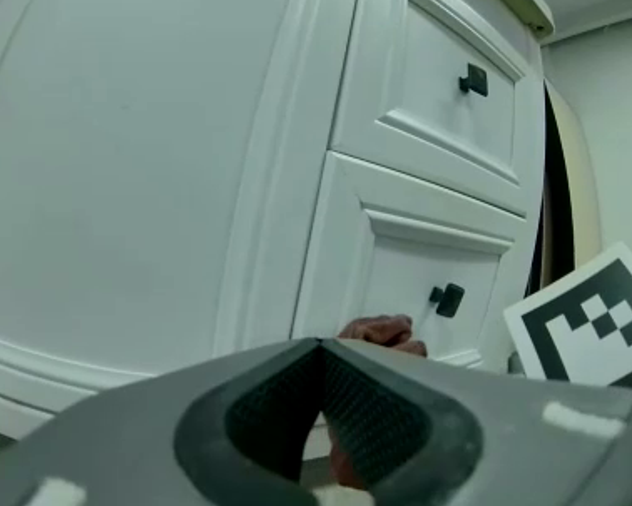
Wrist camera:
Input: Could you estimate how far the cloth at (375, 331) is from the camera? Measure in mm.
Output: Approximately 187 mm.
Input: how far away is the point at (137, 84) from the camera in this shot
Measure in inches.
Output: Looks like 4.4 in.
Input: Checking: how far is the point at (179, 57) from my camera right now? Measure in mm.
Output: The point at (179, 57) sits about 115 mm away.
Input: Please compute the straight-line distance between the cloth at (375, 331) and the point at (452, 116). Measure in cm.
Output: 21.0 cm or so.
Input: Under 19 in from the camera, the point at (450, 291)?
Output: yep
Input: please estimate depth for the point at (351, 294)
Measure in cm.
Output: Its depth is about 18.6 cm.
